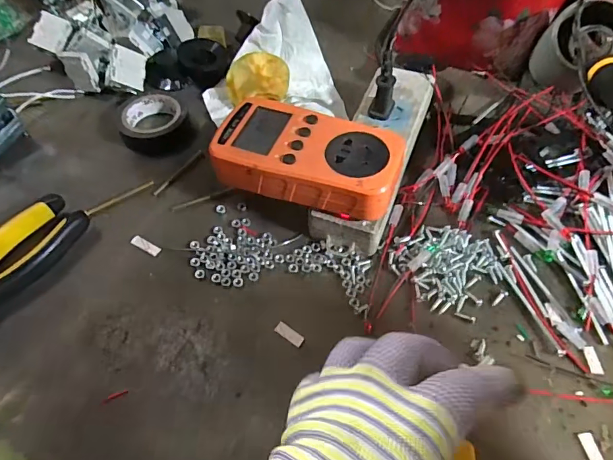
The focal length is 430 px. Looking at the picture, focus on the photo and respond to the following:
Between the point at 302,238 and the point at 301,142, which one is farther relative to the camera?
the point at 302,238

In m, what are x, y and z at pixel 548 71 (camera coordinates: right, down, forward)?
(0.224, -0.147, 0.397)

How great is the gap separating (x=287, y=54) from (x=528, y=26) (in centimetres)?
22.3

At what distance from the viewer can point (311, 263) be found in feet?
1.02

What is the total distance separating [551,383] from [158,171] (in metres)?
0.33

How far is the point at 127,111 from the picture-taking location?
1.259 feet

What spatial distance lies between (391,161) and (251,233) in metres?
0.12

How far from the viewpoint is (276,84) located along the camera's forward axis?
1.242 feet

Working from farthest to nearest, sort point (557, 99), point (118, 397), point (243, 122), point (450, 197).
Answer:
point (557, 99) > point (450, 197) > point (243, 122) > point (118, 397)

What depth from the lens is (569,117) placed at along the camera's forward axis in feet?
1.24

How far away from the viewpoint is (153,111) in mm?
399

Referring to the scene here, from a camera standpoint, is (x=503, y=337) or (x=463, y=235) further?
(x=463, y=235)

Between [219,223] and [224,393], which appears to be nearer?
[224,393]

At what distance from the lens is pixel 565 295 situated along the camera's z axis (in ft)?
0.99

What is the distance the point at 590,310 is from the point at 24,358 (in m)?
0.38

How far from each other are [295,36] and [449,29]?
0.487 ft

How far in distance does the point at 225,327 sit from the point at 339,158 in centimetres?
13.6

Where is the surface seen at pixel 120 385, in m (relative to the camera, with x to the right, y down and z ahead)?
(-0.116, 0.097, 0.267)

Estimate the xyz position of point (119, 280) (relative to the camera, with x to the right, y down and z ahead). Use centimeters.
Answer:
(-13.3, 3.6, 30.5)

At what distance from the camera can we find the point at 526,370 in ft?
0.89

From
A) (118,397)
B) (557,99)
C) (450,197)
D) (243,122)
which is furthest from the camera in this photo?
(557,99)

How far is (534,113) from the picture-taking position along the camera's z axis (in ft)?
1.26

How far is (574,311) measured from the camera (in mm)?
295
